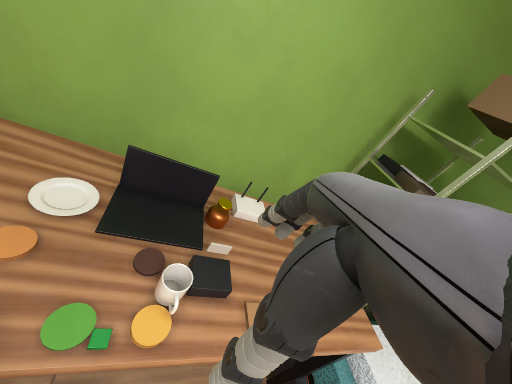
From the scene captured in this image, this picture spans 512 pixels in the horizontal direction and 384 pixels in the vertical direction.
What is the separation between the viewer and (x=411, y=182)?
103.0cm

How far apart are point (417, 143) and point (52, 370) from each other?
193.2cm

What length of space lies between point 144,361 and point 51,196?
1.936ft

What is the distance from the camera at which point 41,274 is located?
55.4 cm

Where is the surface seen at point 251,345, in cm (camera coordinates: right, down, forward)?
(-0.2, 6.7, 9.4)

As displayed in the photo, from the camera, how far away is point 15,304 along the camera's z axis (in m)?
0.493

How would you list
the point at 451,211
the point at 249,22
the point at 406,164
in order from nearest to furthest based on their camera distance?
the point at 451,211
the point at 249,22
the point at 406,164

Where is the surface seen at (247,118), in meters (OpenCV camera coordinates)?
(-0.045, -0.386, 1.131)

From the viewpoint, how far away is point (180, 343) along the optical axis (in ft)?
1.958

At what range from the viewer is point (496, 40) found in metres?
1.083

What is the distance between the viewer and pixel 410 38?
1.011 metres

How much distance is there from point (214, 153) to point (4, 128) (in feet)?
2.697

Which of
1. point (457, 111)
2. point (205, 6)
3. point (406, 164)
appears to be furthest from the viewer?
point (406, 164)

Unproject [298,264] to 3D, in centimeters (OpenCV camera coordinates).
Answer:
(1.5, 2.6, 7.8)

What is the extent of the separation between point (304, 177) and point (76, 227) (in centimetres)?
121.0

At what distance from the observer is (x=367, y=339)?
95.3cm

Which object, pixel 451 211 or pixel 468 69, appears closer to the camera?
pixel 451 211

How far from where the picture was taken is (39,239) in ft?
1.991

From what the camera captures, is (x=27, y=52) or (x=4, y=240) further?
(x=27, y=52)

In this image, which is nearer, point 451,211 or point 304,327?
point 451,211

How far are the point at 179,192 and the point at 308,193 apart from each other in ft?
2.893

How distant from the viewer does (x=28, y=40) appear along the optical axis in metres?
0.799

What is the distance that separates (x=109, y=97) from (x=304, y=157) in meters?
1.057
